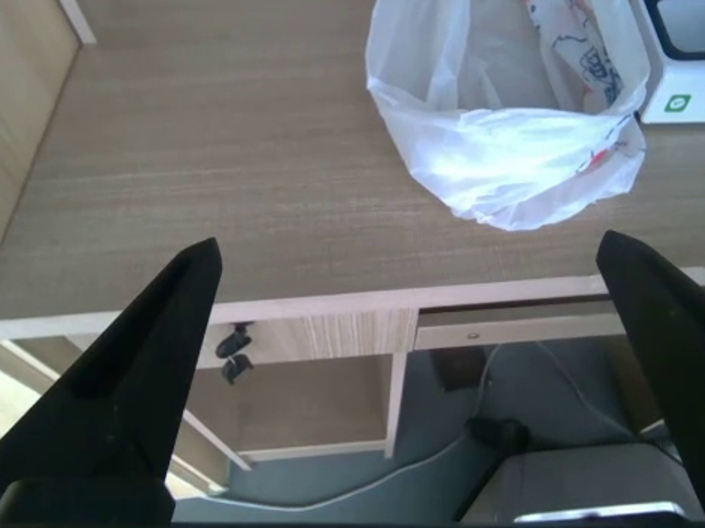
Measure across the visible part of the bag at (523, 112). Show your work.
Real size ~ 17.8 cm
Opposite edges: (380, 112), (633, 112)
Size in pixels = 633 - 380 = 253 px
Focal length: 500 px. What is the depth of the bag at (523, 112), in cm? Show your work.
Distance from the camera = focal length * real size / size in pixels = 500 * 17.8 / 253 = 35.2 cm
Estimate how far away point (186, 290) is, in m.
0.10
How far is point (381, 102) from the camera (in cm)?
39.6
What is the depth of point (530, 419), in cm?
100.2
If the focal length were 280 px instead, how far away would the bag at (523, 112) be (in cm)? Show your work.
Distance from the camera = focal length * real size / size in pixels = 280 * 17.8 / 253 = 19.7 cm
